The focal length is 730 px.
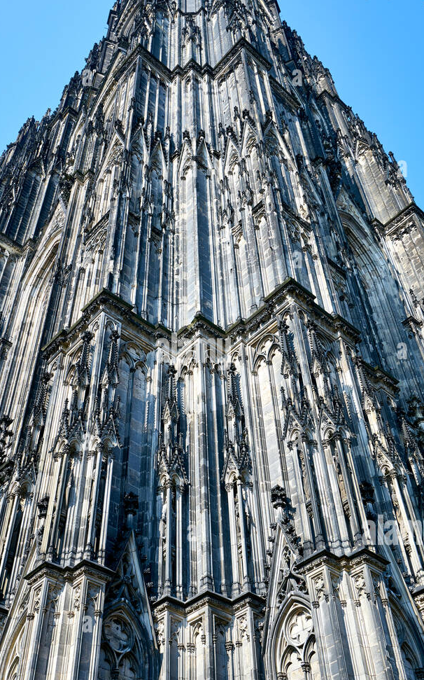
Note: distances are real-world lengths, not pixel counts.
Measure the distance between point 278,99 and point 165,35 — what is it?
26.4ft

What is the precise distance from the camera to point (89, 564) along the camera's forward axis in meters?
12.2

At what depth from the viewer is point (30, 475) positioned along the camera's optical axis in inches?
647

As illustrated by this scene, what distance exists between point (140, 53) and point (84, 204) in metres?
9.22

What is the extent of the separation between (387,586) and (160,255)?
1215 centimetres

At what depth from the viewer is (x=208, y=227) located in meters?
22.5

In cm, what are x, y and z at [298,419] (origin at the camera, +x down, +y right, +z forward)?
(158, 171, 1438)

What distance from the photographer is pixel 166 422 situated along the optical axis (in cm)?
1586

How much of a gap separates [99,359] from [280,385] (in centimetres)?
414

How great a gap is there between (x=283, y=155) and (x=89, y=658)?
18259 mm

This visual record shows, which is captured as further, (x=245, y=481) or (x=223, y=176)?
(x=223, y=176)

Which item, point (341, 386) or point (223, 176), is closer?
point (341, 386)

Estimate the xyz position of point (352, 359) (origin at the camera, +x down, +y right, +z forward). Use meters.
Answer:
(0.48, 3.38, 17.54)

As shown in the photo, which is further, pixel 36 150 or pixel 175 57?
pixel 36 150

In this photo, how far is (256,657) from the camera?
12.0m

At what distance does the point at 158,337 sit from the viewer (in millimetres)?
18509

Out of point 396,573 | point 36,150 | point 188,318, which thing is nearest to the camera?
point 396,573

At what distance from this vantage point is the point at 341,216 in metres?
34.9

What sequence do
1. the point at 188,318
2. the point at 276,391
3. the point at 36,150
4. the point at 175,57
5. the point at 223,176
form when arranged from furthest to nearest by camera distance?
the point at 36,150 > the point at 175,57 > the point at 223,176 > the point at 188,318 > the point at 276,391

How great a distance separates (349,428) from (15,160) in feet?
137

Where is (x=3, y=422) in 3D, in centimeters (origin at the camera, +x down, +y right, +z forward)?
(260, -657, 2267)

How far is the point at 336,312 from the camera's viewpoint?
1856 centimetres

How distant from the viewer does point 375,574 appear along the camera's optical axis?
11737 mm
